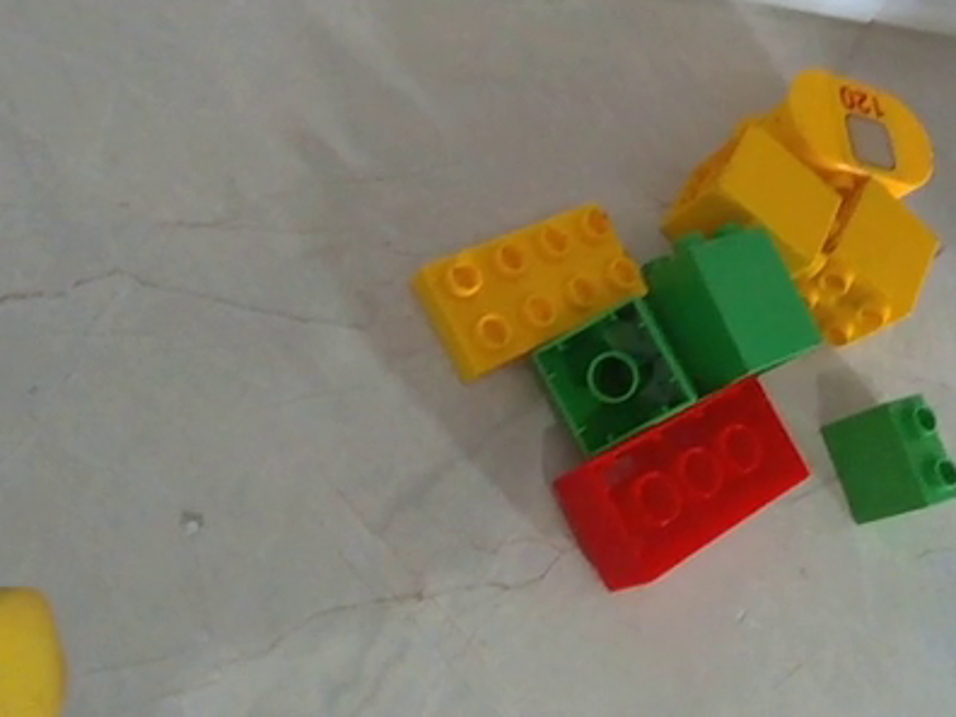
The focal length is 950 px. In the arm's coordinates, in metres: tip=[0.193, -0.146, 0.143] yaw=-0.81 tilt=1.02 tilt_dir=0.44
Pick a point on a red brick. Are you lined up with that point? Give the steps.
Red brick: at (681, 481)
Spot straight below the gripper: (242, 714)
Gap right in the image ≈ 0.098 m
Gap up in the image ≈ 0.055 m
Image right, in the arm's axes = (cos(yaw), sin(yaw)) = (cos(-0.81), sin(-0.81)) = (0.689, -0.724)
Image up, in the arm's axes = (-sin(yaw), cos(yaw)) = (0.724, 0.689)
Move = gap right · image right + gap up · image up = 0.098 · (0.689, -0.724) + 0.055 · (0.724, 0.689) = (0.107, -0.033) m
Goal = tip + move = (0.193, -0.146) + (0.107, -0.033) = (0.300, -0.179) m
Length of the move = √(0.107² + (-0.033)²) = 0.112 m
Lined up (within 0.02 m)? 0.112 ≥ 0.02, so no
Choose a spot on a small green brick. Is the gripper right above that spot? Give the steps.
Small green brick: at (894, 455)
Spot straight below the gripper: (242, 714)
Gap right in the image ≈ 0.174 m
Gap up in the image ≈ 0.071 m
Image right, in the arm's axes = (cos(yaw), sin(yaw)) = (cos(-0.81), sin(-0.81)) = (0.689, -0.724)
Image up, in the arm's axes = (-sin(yaw), cos(yaw)) = (0.724, 0.689)
Move = gap right · image right + gap up · image up = 0.174 · (0.689, -0.724) + 0.071 · (0.724, 0.689) = (0.171, -0.077) m
Goal = tip + move = (0.193, -0.146) + (0.171, -0.077) = (0.364, -0.223) m
Length of the move = √(0.171² + (-0.077)²) = 0.188 m
Lined up (within 0.02 m)? 0.188 ≥ 0.02, so no
